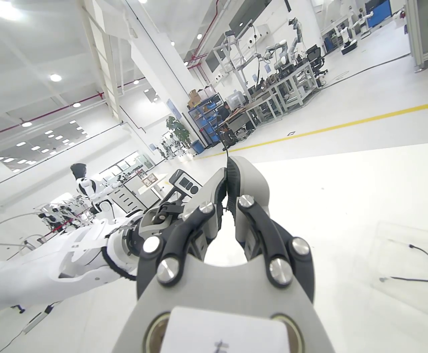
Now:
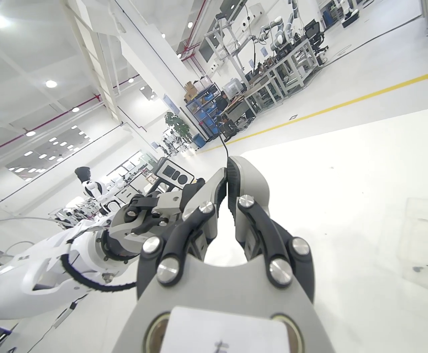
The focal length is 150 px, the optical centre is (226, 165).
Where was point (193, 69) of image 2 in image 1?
[199, 78]
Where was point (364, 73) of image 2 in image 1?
[358, 99]
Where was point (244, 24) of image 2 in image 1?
[250, 41]
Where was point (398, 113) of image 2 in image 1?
[386, 139]
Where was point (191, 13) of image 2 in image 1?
[201, 26]
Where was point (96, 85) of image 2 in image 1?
[100, 83]
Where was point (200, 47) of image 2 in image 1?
[207, 58]
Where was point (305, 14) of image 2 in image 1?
[307, 39]
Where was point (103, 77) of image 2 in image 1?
[109, 77]
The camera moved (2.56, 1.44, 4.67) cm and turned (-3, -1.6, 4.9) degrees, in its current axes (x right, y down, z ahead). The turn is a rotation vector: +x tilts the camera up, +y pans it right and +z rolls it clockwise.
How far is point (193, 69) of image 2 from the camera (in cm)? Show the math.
Same point in image 1: (199, 78)
Lens distortion: small
Corrected for the turn = (199, 78) rotated by (3, 1.6, -4.9) degrees = (195, 70)
Disparity in x = 195 - 193 = 2 px, too small to triangulate
Depth by eye ≈ 633.4 cm
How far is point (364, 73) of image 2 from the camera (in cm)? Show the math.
Same point in image 1: (358, 99)
Lens distortion: small
Corrected for the turn = (358, 99) rotated by (3, 1.6, -4.9) degrees = (363, 76)
Disparity in y = 76 - 73 = 3 px, too small to triangulate
Depth by eye ≈ 212.0 cm
